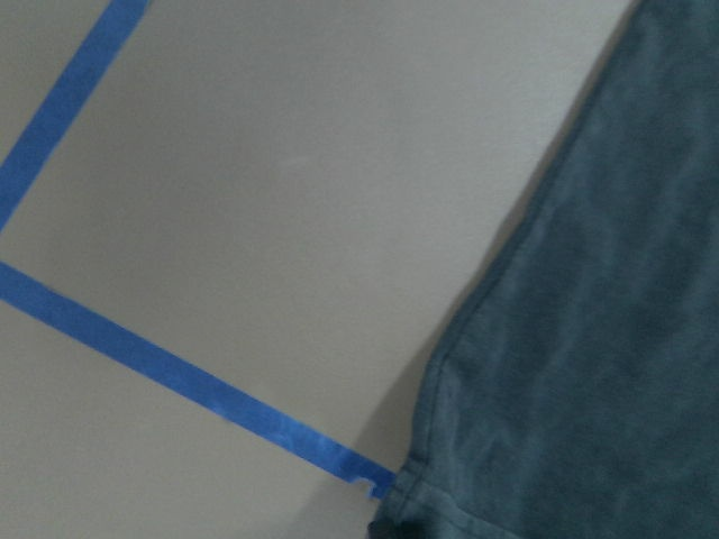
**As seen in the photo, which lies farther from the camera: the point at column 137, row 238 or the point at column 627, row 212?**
Probably the point at column 627, row 212.

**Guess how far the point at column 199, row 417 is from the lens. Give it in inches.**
I'd estimate 6.6in.

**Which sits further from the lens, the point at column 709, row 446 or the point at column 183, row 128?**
It would be the point at column 709, row 446.

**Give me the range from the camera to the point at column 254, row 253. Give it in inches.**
Its depth is about 6.7in.

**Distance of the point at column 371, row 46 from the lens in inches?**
Approximately 6.9in.

